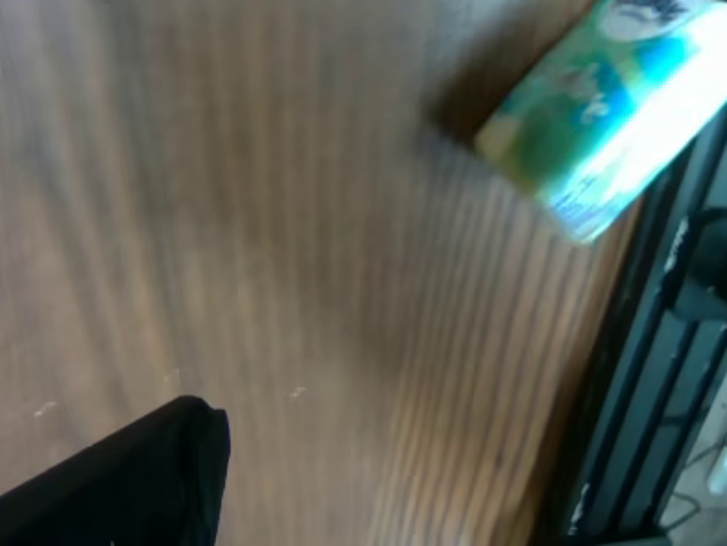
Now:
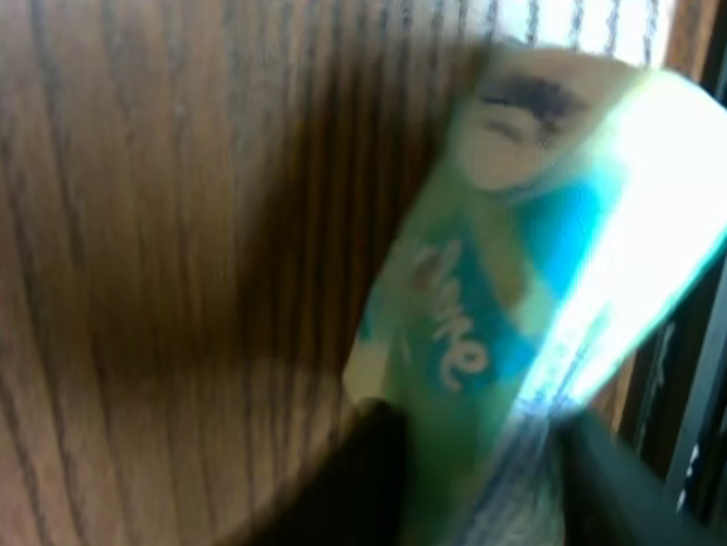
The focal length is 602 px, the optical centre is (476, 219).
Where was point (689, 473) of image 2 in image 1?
[678, 239]
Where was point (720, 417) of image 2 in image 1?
[702, 203]
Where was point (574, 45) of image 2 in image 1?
out of view
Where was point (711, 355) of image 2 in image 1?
[700, 156]
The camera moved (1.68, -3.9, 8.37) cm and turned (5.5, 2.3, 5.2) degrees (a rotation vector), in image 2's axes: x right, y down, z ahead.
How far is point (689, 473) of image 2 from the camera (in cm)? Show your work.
In image 1: (678, 239)
Lens distortion: small
With the camera's turn undone = (678, 239) rotated by (-5.5, -2.3, -5.2) degrees = (656, 279)
Parallax in y = 279 − 473 = -194 px
Pixels from centre = 279 − 219 = 60 px
Depth = (focal length × move down − pixels from centre × move ahead) ÷ parallax = (602 × (-3.9) − 60 × 8.37) ÷ (-194) = (-2347.8 − 502.2) ÷ (-194) = -2850 ÷ (-194) = 14.7 cm
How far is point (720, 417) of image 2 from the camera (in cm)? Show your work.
In image 1: (702, 203)
Lens distortion: small
With the camera's turn undone = (702, 203) rotated by (-5.5, -2.3, -5.2) degrees = (675, 242)
Parallax in y = 242 − 417 = -175 px
Pixels from centre = 242 − 219 = 23 px
Depth = (focal length × move down − pixels from centre × move ahead) ÷ parallax = (602 × (-3.9) − 23 × 8.37) ÷ (-175) = (-2347.8 − 192.51) ÷ (-175) = -2540.31 ÷ (-175) = 14.5 cm
